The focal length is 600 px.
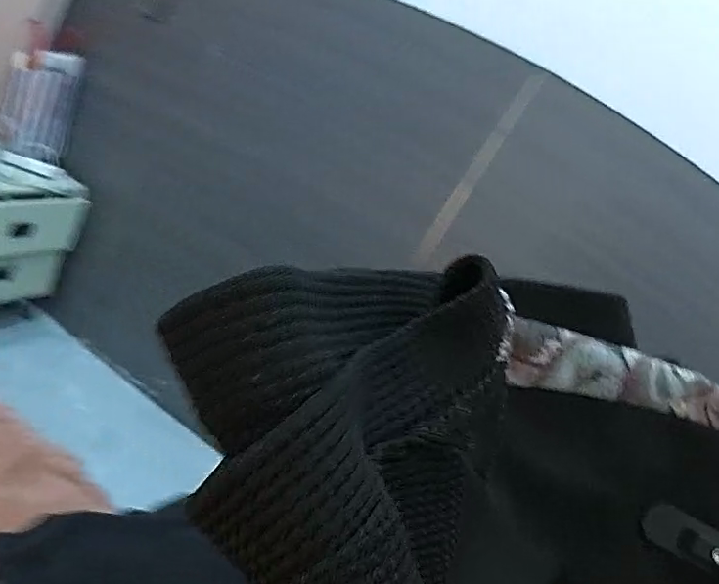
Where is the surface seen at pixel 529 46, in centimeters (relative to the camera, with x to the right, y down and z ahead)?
(32.0, -51.5, 111.1)

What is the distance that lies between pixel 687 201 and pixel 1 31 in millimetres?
1625

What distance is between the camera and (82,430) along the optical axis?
1.206 meters

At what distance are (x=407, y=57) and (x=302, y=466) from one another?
4.056 ft

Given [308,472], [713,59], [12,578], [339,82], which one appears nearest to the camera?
[308,472]

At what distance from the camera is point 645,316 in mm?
1065

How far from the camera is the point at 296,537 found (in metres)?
0.074

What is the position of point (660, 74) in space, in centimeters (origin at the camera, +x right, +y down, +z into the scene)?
(56.2, -46.9, 103.1)

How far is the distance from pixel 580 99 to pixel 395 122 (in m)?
0.368

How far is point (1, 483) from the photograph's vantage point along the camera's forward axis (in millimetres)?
498

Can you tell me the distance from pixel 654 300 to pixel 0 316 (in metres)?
1.578

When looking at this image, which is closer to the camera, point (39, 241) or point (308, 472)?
point (308, 472)

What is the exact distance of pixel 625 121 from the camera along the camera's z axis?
3.478 feet

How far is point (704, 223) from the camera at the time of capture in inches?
40.05

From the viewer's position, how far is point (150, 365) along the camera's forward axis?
1.442 metres

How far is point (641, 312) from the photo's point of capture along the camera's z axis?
106.8 cm

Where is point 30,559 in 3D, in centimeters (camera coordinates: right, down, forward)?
(-25.0, 17.8, 36.5)

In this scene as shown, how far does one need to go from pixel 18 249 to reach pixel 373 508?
147.8cm

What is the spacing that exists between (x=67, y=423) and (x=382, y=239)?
78.9 cm

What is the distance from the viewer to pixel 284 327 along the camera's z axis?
84 millimetres

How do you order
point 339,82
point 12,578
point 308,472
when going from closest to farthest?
point 308,472 < point 12,578 < point 339,82

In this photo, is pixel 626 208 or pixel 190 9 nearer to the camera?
pixel 626 208

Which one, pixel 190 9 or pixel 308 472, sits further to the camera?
pixel 190 9
